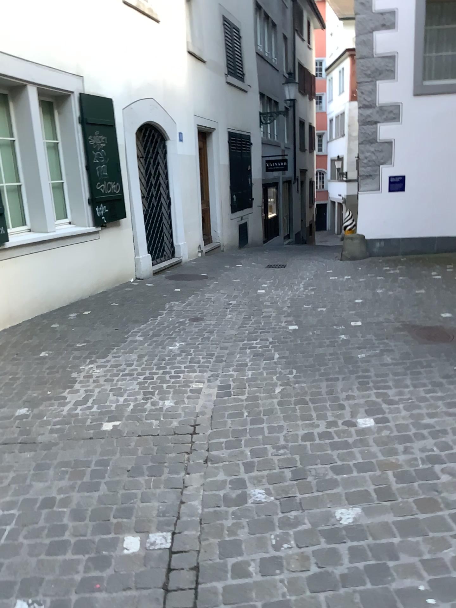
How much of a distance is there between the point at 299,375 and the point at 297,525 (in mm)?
1626

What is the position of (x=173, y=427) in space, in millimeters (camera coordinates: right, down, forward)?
(-316, 769, 2994)

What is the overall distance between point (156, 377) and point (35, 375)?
96cm

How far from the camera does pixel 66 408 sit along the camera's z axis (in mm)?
3295

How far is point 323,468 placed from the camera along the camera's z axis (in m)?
2.42

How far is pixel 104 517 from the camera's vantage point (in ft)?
7.19

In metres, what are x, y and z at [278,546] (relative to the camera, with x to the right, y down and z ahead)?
(0.19, 0.94, 1.92)

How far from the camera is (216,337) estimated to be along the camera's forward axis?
469 centimetres

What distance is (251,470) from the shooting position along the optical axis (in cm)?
248

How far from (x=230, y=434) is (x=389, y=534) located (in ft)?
3.69

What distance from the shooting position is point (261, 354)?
13.6ft

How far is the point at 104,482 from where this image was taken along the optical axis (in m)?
2.45

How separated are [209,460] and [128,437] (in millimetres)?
550

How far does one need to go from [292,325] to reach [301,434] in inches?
84.8

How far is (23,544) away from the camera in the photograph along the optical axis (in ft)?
6.65

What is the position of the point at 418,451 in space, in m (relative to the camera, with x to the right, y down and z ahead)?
(0.92, 0.74, 2.44)

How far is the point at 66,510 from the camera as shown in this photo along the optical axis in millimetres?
2240

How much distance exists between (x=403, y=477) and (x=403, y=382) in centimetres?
110
